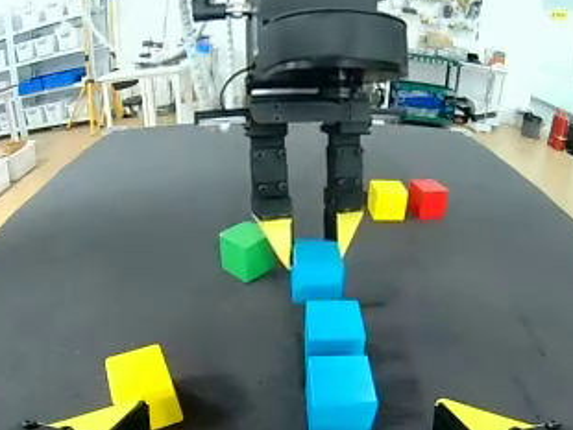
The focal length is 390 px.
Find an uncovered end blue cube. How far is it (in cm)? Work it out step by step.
Pixel: (341, 392)
Edge pixels: (306, 398), (377, 394)
Size in the image = sqrt((377 - 306)^2 + (398 - 394)^2) = 71 px
Actual size: about 3.2 cm
Distance = focal length * actual size / size in the image = 390 * 3.2 / 71 = 17.6 cm
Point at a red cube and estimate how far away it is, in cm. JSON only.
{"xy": [427, 194], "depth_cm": 36.0}
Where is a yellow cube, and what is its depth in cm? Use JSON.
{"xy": [139, 379], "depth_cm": 16.5}
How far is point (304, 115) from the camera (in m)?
0.216
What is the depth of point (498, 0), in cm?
346.1
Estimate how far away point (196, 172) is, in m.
0.451
